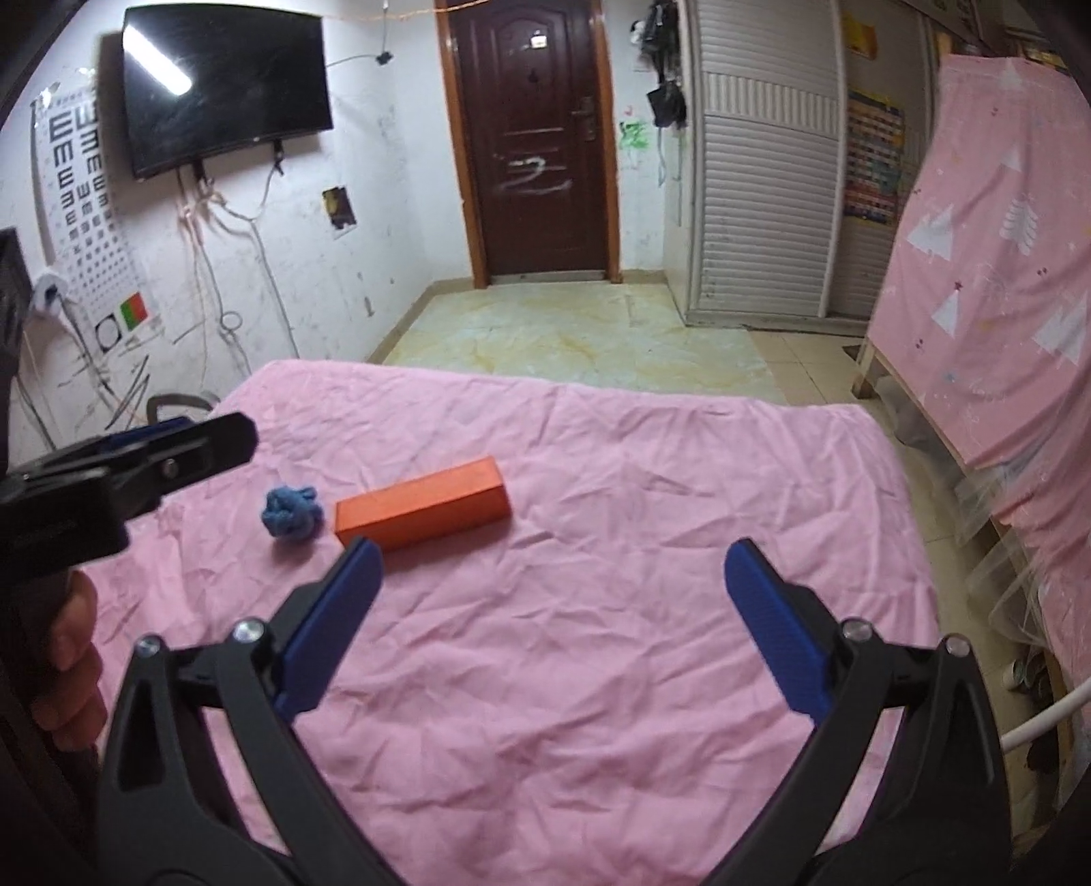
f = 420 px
After rotating the image 180 degrees, does the blue yarn ball appear to the left of the orange block located at (468, 496)?
=> no
From the camera's view, can you rule out the blue yarn ball being to the left of the orange block located at (468, 496)?
=> no
